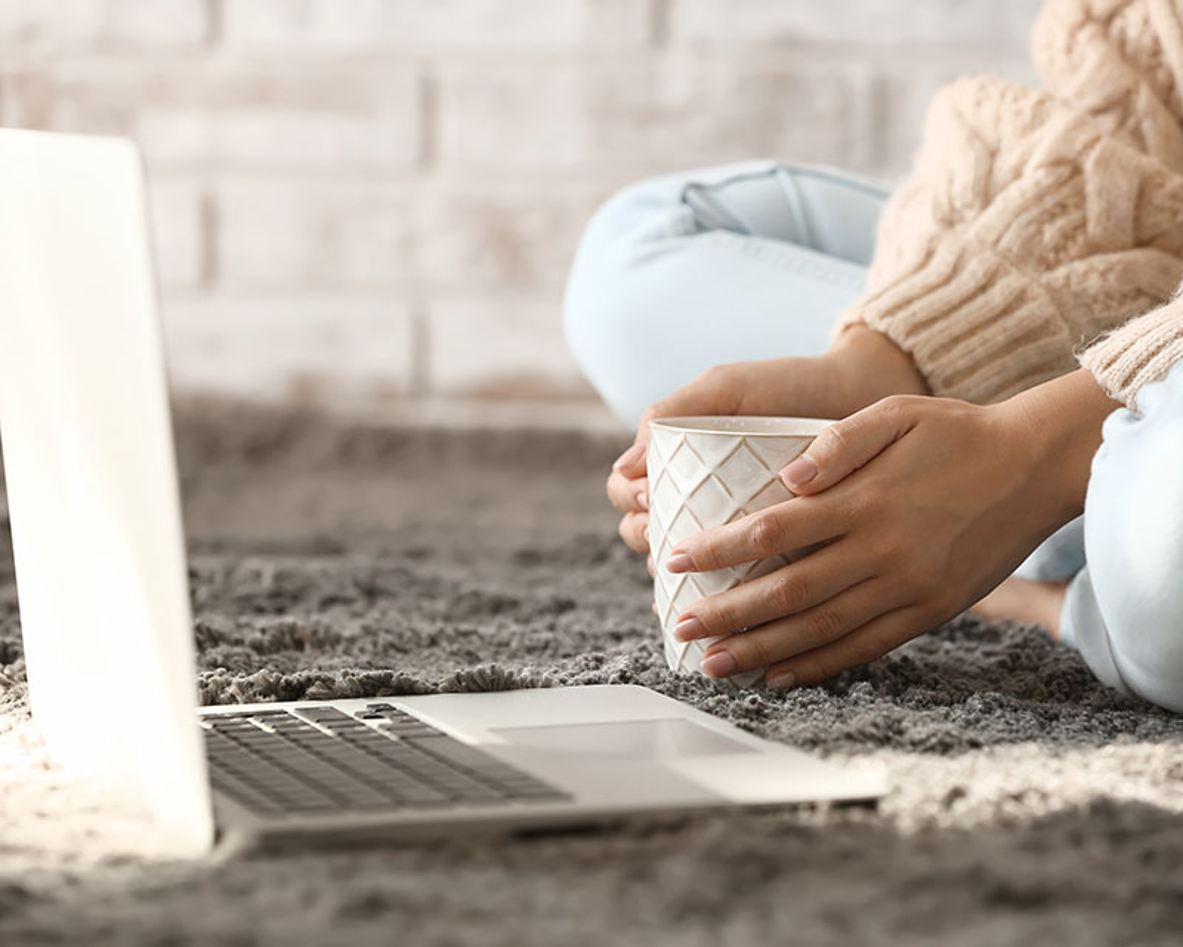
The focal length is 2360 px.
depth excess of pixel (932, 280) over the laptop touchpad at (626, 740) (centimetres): 26.3
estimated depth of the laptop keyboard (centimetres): 82.2
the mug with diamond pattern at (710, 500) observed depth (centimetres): 93.4
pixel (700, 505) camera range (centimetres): 93.7
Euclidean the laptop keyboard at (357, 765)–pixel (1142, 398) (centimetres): 34.6
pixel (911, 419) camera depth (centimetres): 93.7
